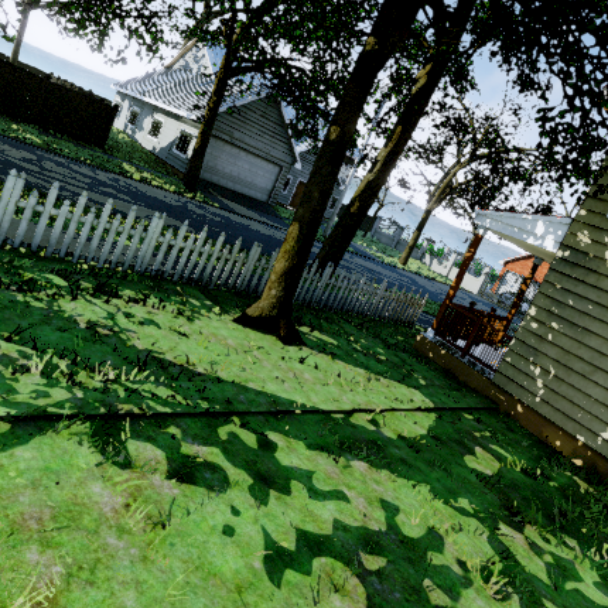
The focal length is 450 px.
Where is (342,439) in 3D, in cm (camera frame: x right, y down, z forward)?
(46, 150, 533)

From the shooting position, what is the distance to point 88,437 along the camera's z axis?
3737mm

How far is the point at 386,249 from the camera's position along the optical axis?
117 ft

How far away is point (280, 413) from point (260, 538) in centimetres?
182

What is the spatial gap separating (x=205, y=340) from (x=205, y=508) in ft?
9.62

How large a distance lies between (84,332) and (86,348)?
1.15 ft

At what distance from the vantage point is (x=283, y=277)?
23.9 ft

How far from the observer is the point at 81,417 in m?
3.74

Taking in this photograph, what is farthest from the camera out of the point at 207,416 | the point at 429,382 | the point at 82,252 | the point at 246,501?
the point at 429,382

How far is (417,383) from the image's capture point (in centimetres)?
813

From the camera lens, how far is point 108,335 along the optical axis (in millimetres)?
5320

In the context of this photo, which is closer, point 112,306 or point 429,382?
point 112,306

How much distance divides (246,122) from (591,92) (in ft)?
69.6

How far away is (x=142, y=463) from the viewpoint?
12.3 feet

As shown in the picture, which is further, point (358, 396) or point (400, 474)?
point (358, 396)

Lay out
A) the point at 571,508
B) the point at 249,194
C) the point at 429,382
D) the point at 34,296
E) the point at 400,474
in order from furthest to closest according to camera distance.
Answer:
the point at 249,194
the point at 429,382
the point at 571,508
the point at 34,296
the point at 400,474

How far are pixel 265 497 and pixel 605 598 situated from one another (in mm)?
3523

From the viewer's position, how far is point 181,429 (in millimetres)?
4330

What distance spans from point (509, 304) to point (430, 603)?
34.7 m

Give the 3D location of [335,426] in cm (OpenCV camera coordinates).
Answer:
(40, 141, 553)

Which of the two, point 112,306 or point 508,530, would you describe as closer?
point 508,530

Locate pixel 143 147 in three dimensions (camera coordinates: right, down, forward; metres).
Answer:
(-10.22, -10.13, 28.87)

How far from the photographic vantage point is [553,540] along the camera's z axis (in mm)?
5119
